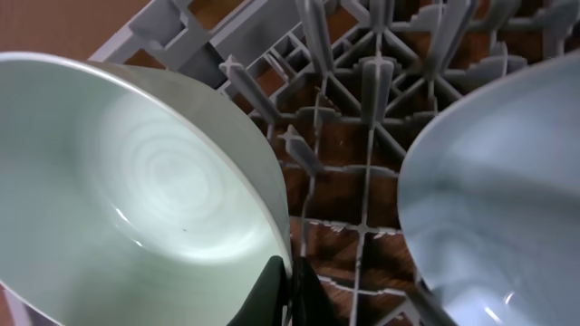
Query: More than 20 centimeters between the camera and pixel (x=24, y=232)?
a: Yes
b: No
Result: b
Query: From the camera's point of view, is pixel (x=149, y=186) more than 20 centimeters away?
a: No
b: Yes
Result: a
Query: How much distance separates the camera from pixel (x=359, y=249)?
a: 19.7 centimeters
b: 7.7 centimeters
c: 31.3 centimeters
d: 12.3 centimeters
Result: a
